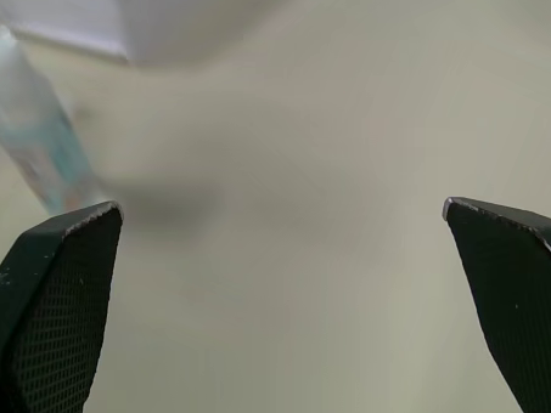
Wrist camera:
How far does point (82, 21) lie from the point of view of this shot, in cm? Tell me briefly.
The range from the camera to point (82, 21) is 29.8 cm.
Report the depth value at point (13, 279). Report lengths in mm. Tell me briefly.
The camera is separated from point (13, 279) by 64 mm.
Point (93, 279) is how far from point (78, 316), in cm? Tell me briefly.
The segment joining point (78, 316) and point (93, 279) has a length of 0.9 cm.
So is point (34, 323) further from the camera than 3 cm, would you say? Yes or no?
yes
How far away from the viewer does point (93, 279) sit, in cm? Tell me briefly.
The distance from the camera to point (93, 279) is 8.3 cm.
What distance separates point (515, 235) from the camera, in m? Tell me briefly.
Point (515, 235) is at a depth of 0.082 m.
